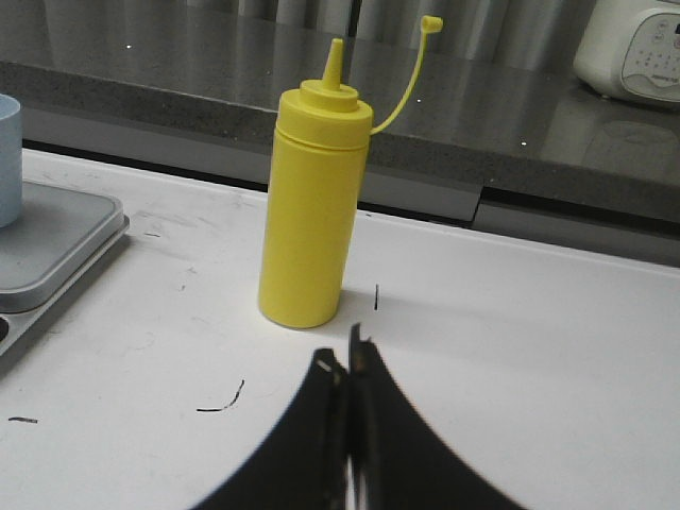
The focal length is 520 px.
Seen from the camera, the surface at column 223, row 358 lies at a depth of 353 millimetres.
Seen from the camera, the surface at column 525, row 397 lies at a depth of 366 millimetres.
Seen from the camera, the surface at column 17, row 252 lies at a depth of 358 millimetres.
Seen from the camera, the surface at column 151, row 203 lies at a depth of 526 millimetres.
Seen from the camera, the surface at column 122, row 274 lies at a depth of 415 millimetres.
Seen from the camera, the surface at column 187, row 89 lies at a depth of 555 millimetres.
